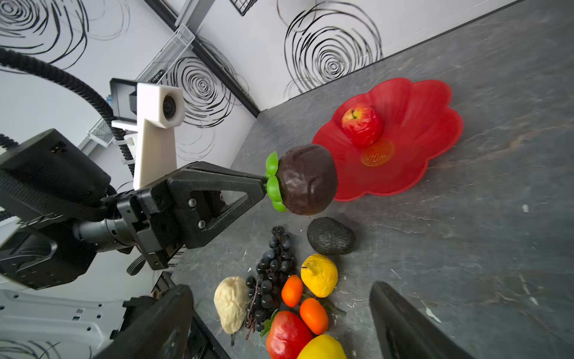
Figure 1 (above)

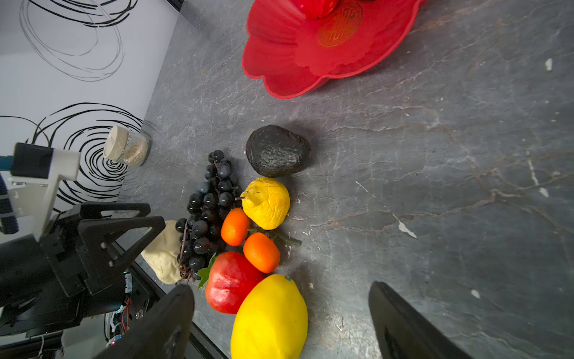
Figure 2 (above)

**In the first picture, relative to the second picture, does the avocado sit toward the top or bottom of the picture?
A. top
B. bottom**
B. bottom

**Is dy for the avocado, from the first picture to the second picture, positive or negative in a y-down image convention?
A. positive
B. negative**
B. negative

